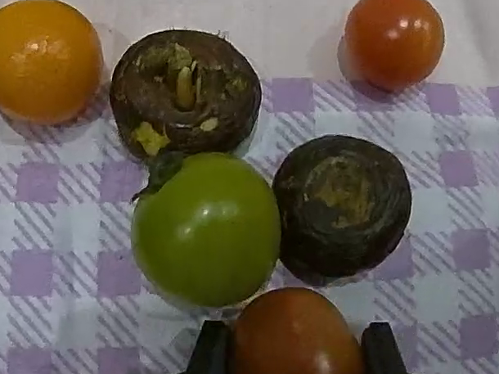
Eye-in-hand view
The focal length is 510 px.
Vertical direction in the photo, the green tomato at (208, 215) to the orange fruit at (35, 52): up.
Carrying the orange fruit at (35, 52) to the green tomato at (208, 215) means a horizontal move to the right in the frame.
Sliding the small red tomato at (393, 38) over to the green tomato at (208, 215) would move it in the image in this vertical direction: down.
